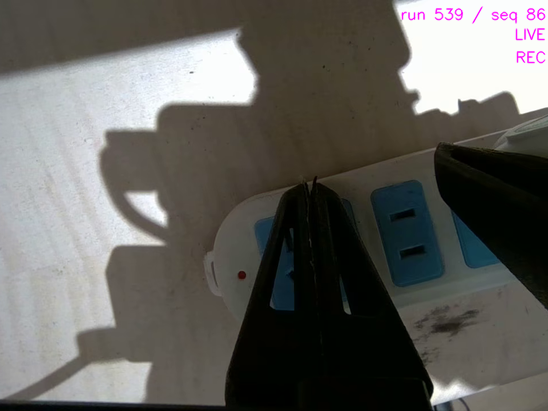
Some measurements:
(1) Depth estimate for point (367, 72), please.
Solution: 163 mm, roughly.
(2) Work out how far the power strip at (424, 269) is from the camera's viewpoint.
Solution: About 142 mm.
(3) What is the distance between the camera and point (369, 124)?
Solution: The depth is 166 mm.
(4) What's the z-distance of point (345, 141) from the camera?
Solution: About 165 mm from the camera.
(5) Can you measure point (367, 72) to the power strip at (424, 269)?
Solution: I'd say 87 mm.
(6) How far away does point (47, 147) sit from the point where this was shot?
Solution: Looks like 155 mm.
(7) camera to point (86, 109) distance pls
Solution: About 155 mm.
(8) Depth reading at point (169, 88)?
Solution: Looks like 157 mm.
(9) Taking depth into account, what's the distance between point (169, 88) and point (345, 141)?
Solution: Around 78 mm.
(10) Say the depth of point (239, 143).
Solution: About 162 mm from the camera.
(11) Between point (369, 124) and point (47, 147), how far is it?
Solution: It comes to 136 mm.
